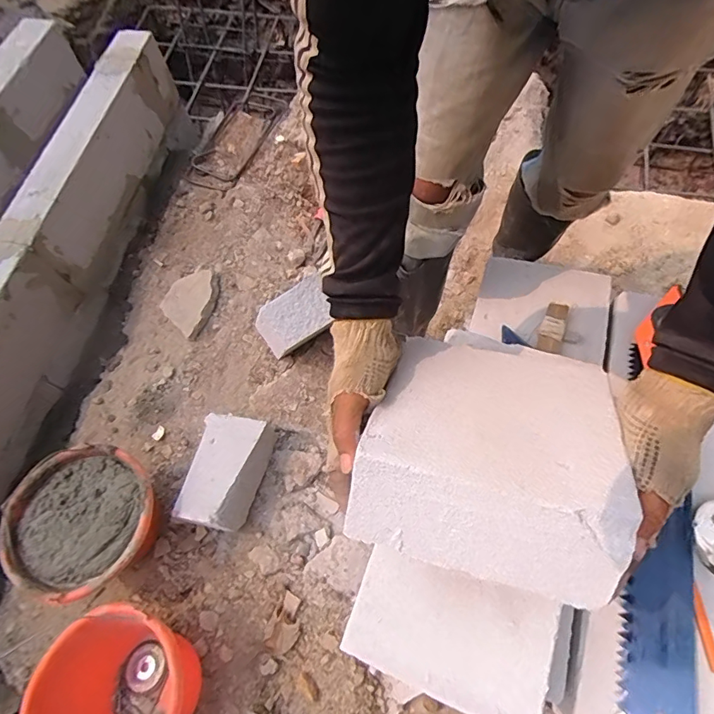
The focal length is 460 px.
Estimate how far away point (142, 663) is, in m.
0.798
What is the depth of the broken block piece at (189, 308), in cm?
110.1
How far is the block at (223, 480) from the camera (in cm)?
88.3
